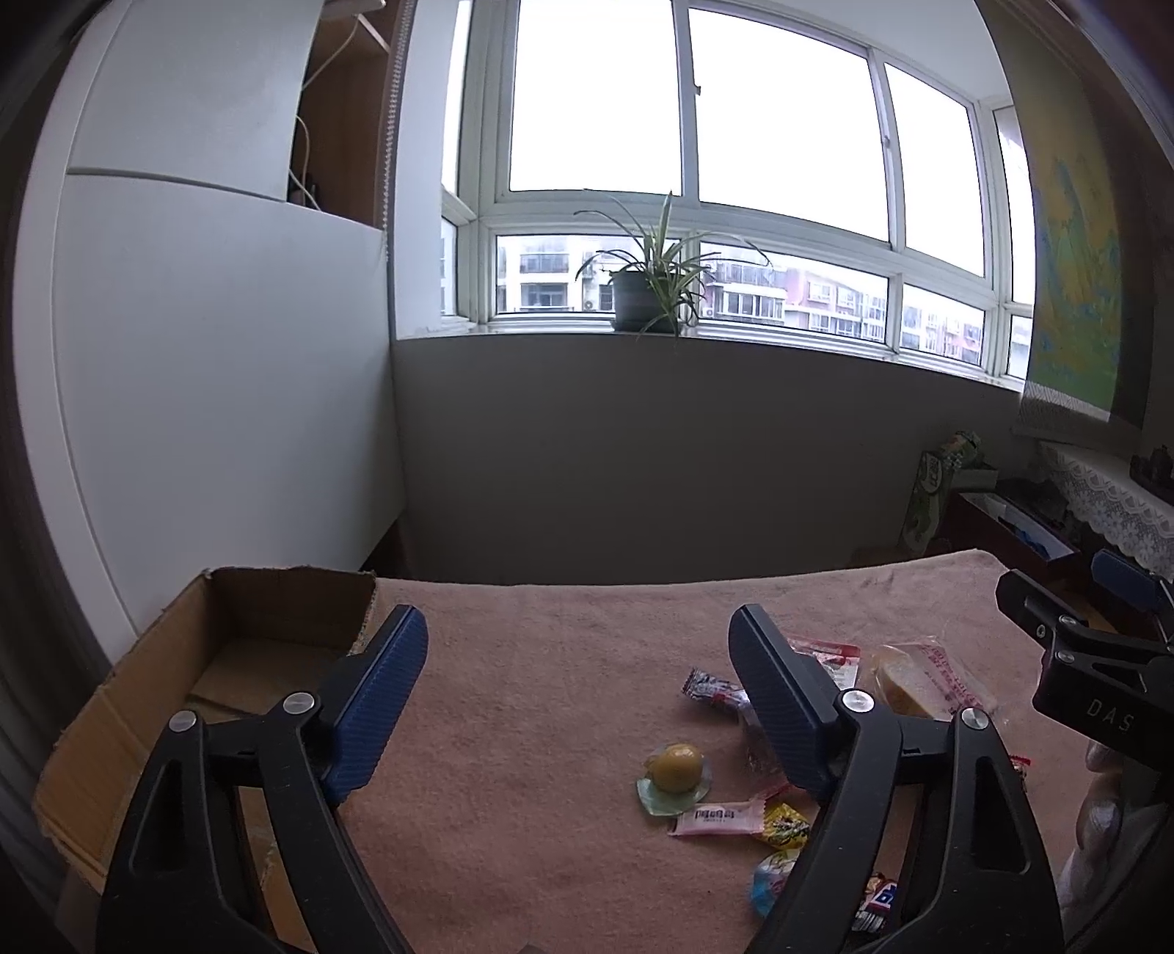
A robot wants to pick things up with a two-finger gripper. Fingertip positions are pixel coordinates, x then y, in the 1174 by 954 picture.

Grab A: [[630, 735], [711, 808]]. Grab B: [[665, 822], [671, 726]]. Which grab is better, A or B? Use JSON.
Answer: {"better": "B", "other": "slips"}

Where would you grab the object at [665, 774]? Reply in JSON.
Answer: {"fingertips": [[655, 727], [692, 816]]}

